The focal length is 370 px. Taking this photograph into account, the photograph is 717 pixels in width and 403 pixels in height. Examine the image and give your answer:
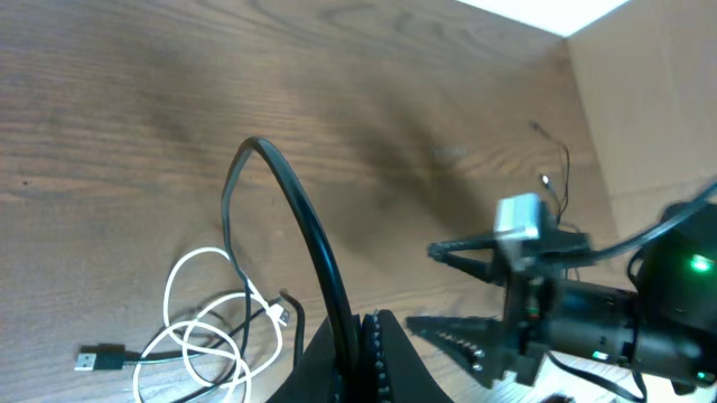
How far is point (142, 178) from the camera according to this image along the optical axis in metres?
0.351

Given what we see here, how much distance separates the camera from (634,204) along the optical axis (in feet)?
2.657

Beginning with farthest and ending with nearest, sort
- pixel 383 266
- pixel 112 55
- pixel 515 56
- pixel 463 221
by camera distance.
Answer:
pixel 515 56 → pixel 463 221 → pixel 383 266 → pixel 112 55

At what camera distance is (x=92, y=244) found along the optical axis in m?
0.319

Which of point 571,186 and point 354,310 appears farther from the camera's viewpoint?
point 571,186

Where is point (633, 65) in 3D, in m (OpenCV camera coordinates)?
(0.601, -0.301, 0.794)

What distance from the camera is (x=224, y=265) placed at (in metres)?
0.374

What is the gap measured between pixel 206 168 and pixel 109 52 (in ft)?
0.476

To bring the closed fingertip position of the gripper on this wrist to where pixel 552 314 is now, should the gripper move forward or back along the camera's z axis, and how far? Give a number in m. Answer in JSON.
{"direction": "forward", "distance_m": 0.160}

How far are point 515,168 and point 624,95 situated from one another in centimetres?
37.9

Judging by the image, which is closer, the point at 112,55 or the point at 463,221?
the point at 112,55

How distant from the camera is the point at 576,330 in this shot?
251 mm

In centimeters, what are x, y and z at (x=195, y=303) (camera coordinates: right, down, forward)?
(-16.1, 9.9, 35.3)

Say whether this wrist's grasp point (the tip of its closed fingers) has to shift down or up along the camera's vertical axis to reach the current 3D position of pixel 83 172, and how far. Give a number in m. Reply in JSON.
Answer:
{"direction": "up", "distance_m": 0.060}

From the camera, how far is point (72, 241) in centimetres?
31.2

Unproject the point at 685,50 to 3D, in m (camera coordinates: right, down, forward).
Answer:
(0.648, -0.302, 0.722)

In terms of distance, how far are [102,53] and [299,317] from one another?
0.335 metres

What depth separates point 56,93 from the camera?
32.8cm

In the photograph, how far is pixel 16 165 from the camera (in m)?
0.303

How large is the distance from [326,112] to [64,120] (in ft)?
0.900

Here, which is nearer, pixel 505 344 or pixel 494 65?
pixel 505 344

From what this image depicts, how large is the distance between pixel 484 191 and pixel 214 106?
0.436m

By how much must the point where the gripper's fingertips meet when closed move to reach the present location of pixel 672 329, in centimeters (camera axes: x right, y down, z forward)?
(20.7, 5.1, 14.3)

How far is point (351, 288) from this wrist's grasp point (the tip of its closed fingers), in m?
0.358

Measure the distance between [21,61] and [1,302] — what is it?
0.208 meters

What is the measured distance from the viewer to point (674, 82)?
0.737 m

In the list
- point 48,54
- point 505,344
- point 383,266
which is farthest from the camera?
point 383,266
